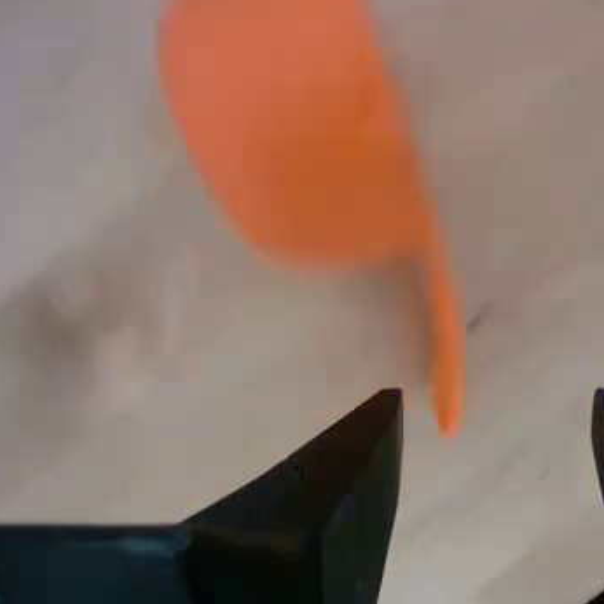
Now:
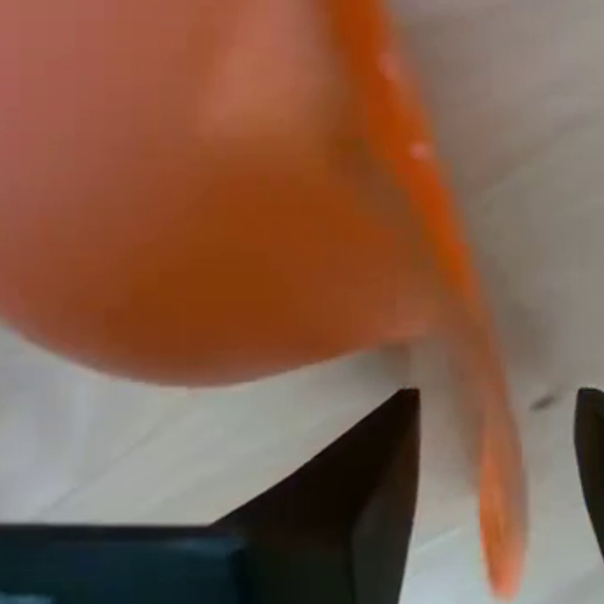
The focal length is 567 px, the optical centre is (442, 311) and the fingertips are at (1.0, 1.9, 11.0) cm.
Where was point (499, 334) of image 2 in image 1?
[449, 274]
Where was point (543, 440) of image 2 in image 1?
[478, 350]
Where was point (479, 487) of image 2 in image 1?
[434, 381]
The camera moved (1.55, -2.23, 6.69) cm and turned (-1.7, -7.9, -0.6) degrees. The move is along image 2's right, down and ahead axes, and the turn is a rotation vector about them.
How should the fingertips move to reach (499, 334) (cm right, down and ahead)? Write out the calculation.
In image 1: (449, 274)
Lens distortion: small
Without the rotation = (449, 274) rotated by (1.7, 7.9, 0.6) degrees = (528, 257)
Shift in y = 257 − 334 = -77 px
Pixels from centre = 257 − 311 = -54 px
Depth = (focal length × move down − pixels from centre × move ahead) / shift = (567 × (-2.23) − (-54) × 6.69) / (-77) = (-1264.41 − (-361.26)) / (-77) = -903.15 / (-77) = 11.7 cm
Right of the camera = (x − centre x) × depth / focal length = (499 − 442) × 11.7 / 567 = 1.2 cm
Down from the camera = (y − centre y) × depth / focal length = (334 − 311) × 11.7 / 567 = 0.5 cm
From the fingertips = (right, down, depth) − fingertips = (1.2, 0.5, 11.7) − (1.0, 1.9, 11.0) = (0.2, -1.4, 0.7) cm
Between the fingers? maybe
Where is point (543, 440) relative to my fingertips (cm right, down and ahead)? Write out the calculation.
In image 1: (478, 350)
Lens distortion: small
Without the rotation = (478, 350) rotated by (1.7, 7.9, 0.6) degrees = (557, 334)
Shift in y = 334 − 440 = -106 px
Pixels from centre = 334 − 311 = 23 px
Depth = (focal length × move down − pixels from centre × move ahead) / shift = (567 × (-2.23) − 23 × 6.69) / (-106) = (-1264.41 − 153.87) / (-106) = -1418.28 / (-106) = 13.4 cm
Right of the camera = (x − centre x) × depth / focal length = (543 − 442) × 13.4 / 567 = 2.4 cm
Down from the camera = (y − centre y) × depth / focal length = (440 − 311) × 13.4 / 567 = 3.0 cm
From the fingertips = (right, down, depth) − fingertips = (2.4, 3.0, 13.4) − (1.0, 1.9, 11.0) = (1.4, 1.1, 2.4) cm
Between the fingers? no
